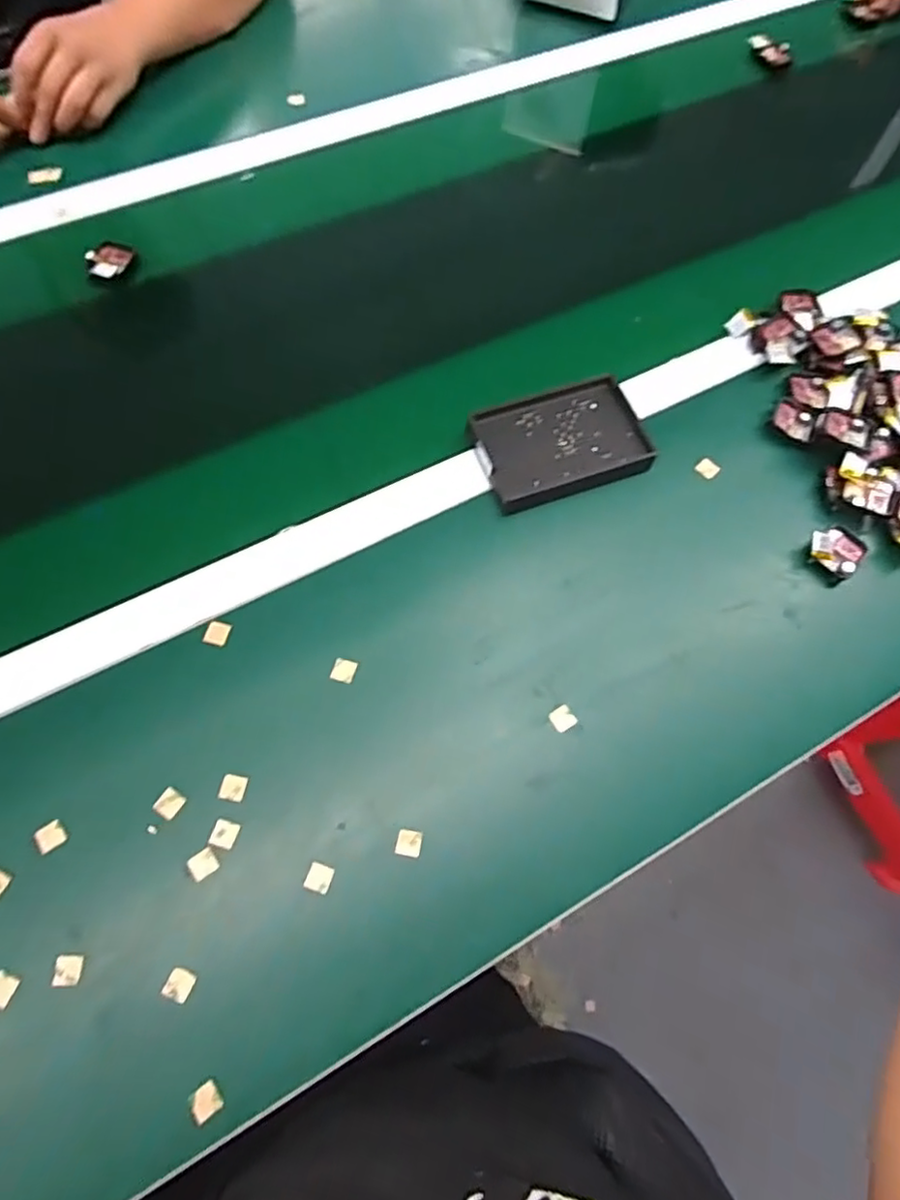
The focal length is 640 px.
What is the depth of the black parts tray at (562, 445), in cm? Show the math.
Edges: (486, 466), (637, 418)
Actual size: about 13.5 cm
Size in pixels = sqrt((637 - 486)^2 + (466 - 418)^2) = 158 px
Depth = focal length * actual size / size in pixels = 640 * 13.5 / 158 = 54.7 cm
